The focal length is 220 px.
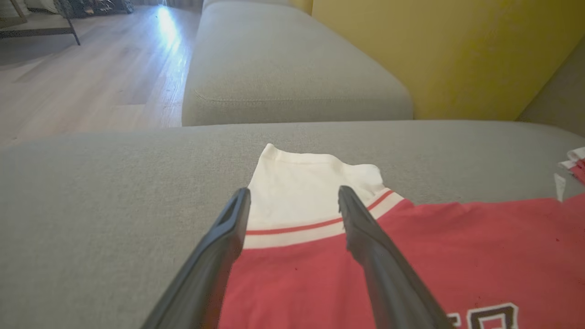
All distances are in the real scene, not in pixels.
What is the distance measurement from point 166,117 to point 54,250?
0.94m

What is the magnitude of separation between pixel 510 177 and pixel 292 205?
28.0cm

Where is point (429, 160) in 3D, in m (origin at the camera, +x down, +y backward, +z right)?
(-0.017, -0.275, 0.170)

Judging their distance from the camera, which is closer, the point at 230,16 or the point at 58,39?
the point at 230,16

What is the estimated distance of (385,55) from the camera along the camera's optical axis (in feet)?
2.29

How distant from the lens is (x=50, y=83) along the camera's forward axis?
1.07 meters

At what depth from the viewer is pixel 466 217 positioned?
0.20 m

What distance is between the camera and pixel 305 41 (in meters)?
0.68

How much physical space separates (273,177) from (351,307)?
0.429ft

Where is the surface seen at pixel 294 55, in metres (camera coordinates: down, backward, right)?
(-0.305, -0.567, 0.005)

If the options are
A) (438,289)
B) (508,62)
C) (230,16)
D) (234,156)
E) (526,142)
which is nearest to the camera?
(438,289)

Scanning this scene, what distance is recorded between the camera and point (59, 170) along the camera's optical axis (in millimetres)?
222

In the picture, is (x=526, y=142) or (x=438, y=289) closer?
(x=438, y=289)

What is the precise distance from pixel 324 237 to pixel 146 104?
1151 mm

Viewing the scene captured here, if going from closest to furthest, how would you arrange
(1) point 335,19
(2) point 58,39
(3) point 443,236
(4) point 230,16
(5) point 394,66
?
(3) point 443,236
(5) point 394,66
(4) point 230,16
(1) point 335,19
(2) point 58,39

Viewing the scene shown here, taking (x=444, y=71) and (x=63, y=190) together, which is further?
(x=444, y=71)

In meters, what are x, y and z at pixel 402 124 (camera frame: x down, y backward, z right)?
(-0.083, -0.362, 0.180)

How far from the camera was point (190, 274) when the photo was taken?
0.205ft

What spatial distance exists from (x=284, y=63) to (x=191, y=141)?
0.35m

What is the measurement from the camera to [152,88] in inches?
44.48

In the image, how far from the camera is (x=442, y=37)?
0.51 metres

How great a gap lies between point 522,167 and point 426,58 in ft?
1.31

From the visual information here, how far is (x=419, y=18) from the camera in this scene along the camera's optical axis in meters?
0.56
